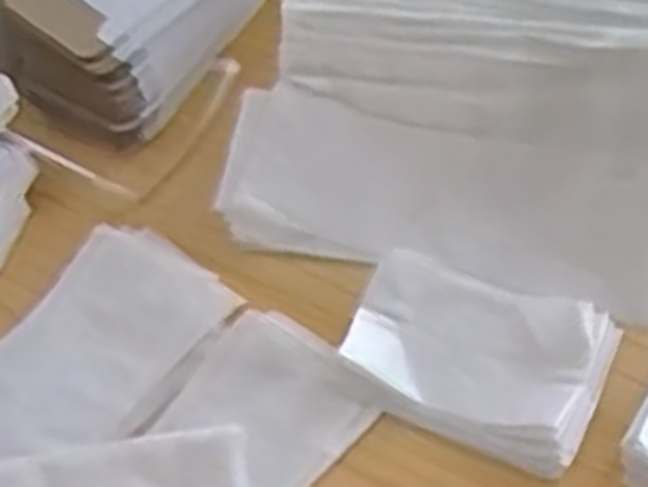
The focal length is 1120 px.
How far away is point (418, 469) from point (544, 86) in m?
0.222

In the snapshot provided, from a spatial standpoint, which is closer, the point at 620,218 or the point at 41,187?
the point at 620,218

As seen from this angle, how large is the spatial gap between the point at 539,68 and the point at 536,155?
0.165ft

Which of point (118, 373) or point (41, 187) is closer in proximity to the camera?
point (118, 373)

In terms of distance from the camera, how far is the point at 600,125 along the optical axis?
0.598 m

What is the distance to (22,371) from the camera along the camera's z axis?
0.606 meters

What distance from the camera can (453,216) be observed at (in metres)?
0.610

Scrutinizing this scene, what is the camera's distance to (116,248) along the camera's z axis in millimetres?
632

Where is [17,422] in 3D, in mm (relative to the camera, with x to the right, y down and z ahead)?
(-157, 92, 591)

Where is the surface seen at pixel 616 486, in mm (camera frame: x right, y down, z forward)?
(144, 119, 535)

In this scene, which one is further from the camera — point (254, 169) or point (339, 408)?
point (254, 169)

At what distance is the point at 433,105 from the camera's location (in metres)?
0.629

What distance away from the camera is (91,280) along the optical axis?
2.046 ft

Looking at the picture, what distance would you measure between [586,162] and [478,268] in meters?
0.082

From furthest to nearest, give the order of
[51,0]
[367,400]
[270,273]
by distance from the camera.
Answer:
[51,0]
[270,273]
[367,400]

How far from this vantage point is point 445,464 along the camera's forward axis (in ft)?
1.804

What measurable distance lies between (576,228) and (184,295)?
21.4 centimetres

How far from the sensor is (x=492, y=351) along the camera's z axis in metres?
0.566

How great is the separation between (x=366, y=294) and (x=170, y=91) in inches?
7.56

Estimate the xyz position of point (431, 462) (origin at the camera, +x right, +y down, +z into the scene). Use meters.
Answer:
(0.054, 0.109, 0.552)

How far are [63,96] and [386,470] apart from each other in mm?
289

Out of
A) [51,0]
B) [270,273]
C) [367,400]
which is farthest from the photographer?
[51,0]

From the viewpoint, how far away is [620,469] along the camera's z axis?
21.17 inches
